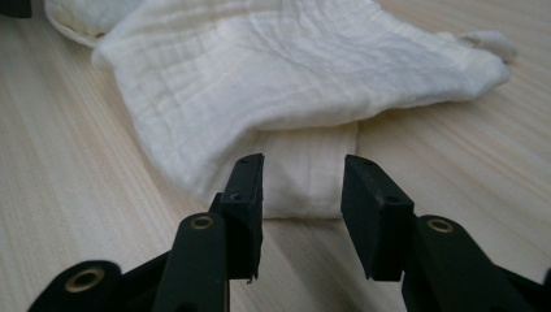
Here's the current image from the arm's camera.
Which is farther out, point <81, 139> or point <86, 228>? point <81, 139>
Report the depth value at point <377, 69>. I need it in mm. about 123mm
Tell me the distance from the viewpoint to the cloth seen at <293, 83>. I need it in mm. about 111mm
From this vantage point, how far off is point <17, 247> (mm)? about 126mm
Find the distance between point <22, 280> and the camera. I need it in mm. about 120mm
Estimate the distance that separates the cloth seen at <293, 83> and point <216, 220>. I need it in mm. about 65mm
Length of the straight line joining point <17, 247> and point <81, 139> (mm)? about 57mm
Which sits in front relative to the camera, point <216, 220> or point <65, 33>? point <216, 220>
